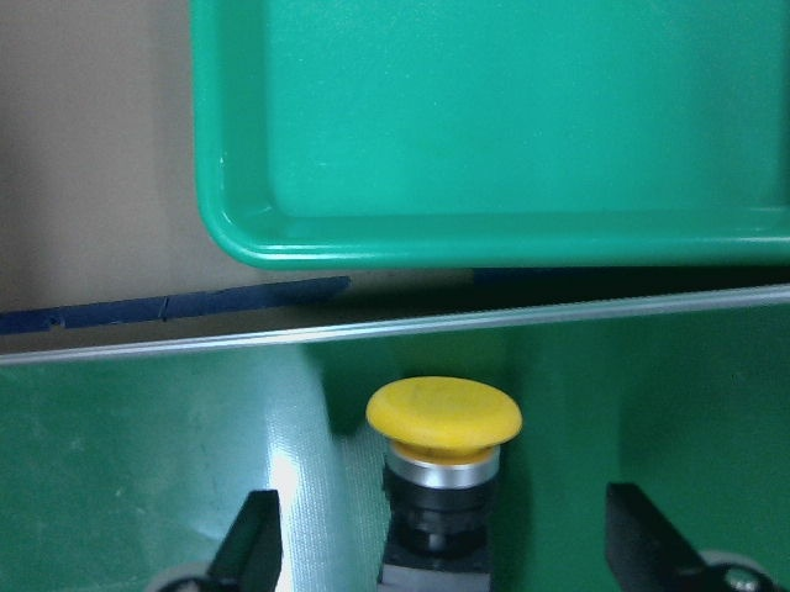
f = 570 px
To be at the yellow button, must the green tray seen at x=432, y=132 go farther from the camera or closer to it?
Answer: closer
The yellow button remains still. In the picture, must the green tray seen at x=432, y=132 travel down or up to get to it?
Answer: down
